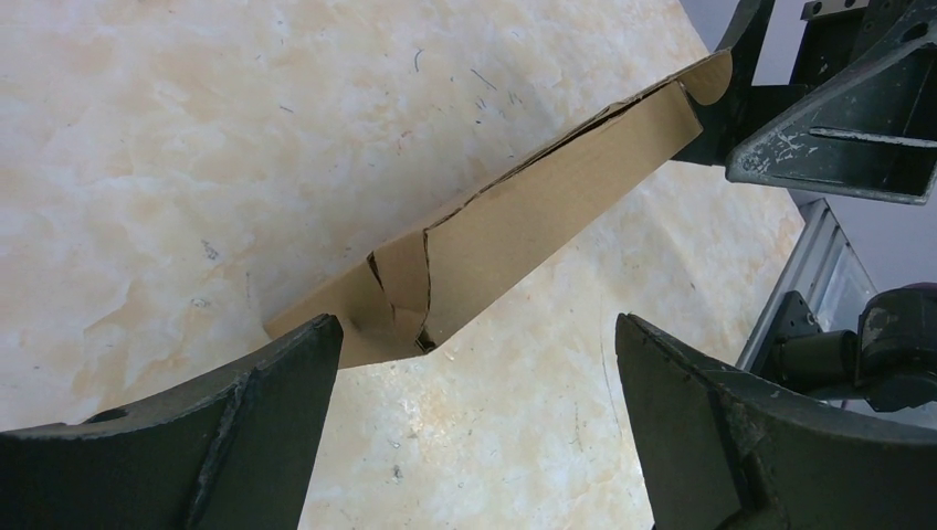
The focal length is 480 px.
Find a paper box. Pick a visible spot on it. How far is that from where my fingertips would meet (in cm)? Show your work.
Where the fingertips would meet: pixel (476, 327), depth ≈ 14.9 cm
Paper box: pixel (434, 276), depth ≈ 13.1 cm
Forward = object depth - fingertip depth = 13.1 - 14.9 = -1.8 cm
Right of the fingertips ≈ -1.1 cm
Down from the fingertips ≈ -1.6 cm
Total distance = √(forward² + right² + down²) = √((-1.8)² + (-1.1)² + (-1.6)²) = 2.6 cm
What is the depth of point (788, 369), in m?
0.446
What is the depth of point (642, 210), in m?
0.422
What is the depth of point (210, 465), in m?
0.077
